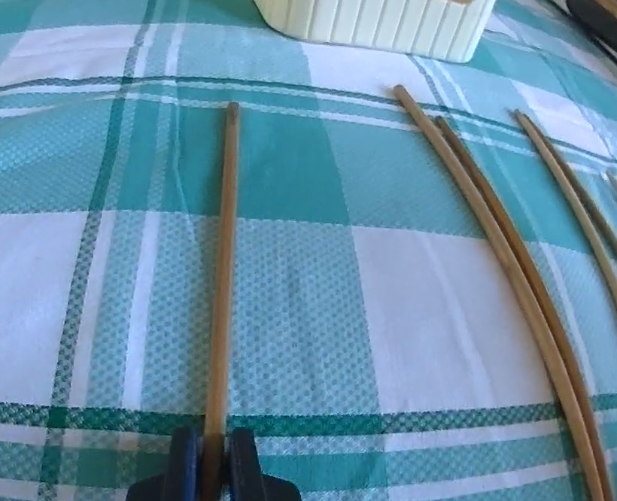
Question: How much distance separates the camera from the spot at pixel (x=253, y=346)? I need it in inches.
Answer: 5.5

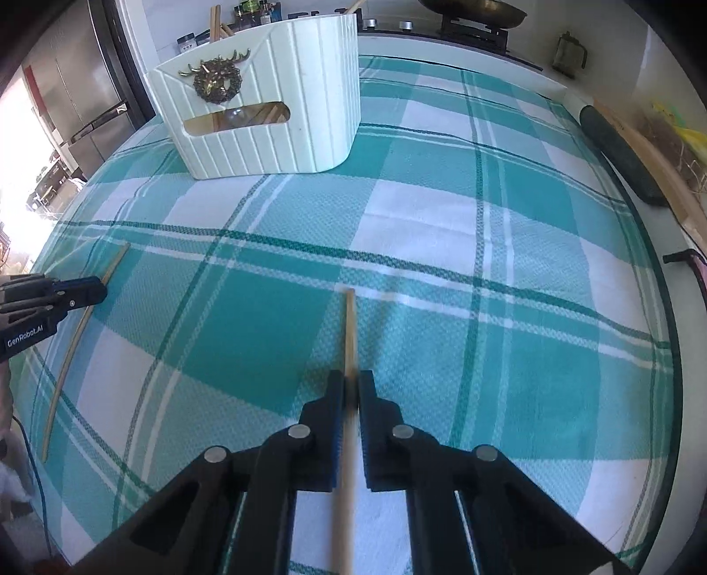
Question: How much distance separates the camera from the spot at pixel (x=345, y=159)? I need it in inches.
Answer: 7.9

